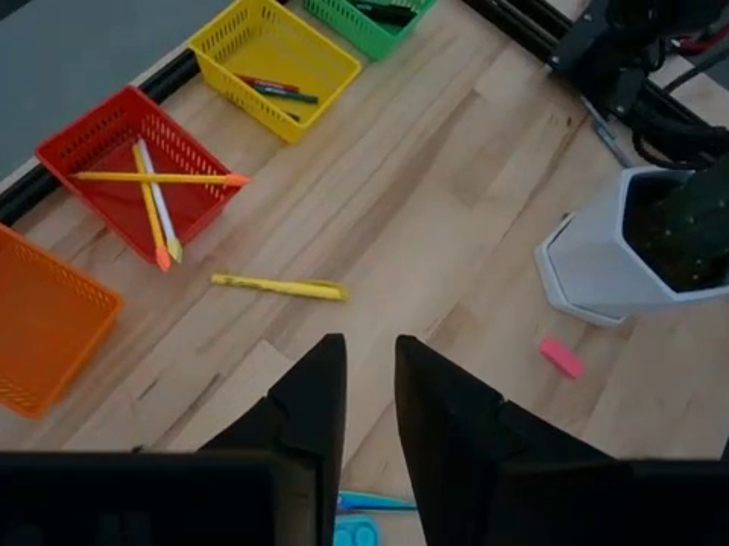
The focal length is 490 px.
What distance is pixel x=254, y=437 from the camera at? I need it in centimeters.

6.1

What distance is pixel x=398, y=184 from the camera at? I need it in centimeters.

56.7

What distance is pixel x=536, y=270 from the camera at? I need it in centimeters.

58.0

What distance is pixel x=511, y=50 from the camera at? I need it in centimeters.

68.1

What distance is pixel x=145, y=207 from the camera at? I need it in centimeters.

46.8

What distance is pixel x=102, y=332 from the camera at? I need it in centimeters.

38.1

